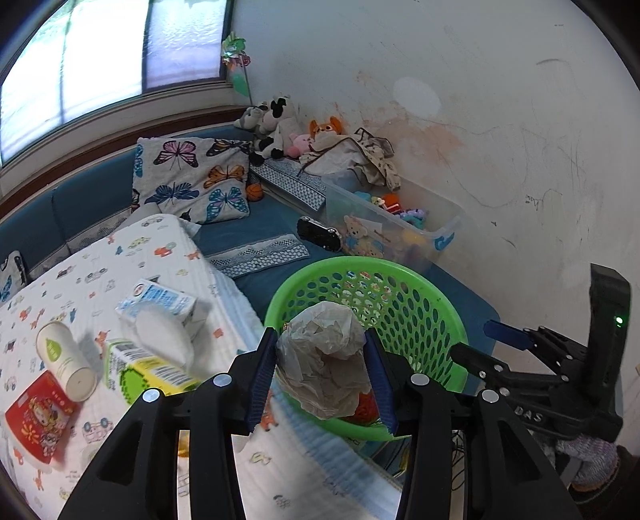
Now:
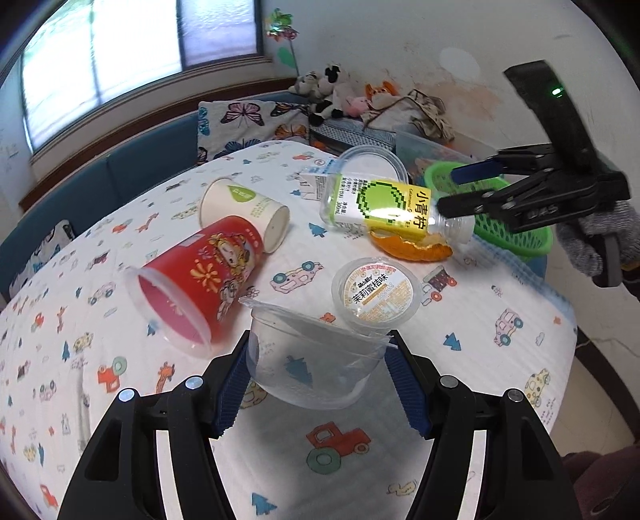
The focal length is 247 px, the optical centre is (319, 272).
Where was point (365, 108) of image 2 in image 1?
[305, 148]
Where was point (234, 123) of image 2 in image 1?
[166, 165]
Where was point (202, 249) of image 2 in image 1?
[25, 412]
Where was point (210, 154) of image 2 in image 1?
[141, 198]
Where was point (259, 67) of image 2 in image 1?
[219, 92]
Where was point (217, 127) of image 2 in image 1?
[149, 169]
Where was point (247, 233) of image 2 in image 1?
[53, 396]
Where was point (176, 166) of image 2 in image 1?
[112, 206]
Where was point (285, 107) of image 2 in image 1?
[223, 144]
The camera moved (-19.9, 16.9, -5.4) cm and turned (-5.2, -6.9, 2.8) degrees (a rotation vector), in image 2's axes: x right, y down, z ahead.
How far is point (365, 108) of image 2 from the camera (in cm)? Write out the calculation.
In image 1: (305, 148)
Lens distortion: too large to triangulate
Estimated depth: about 102.2 cm
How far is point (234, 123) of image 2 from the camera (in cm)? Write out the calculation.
In image 1: (166, 165)
Lens distortion: too large to triangulate
Estimated depth: about 95.7 cm
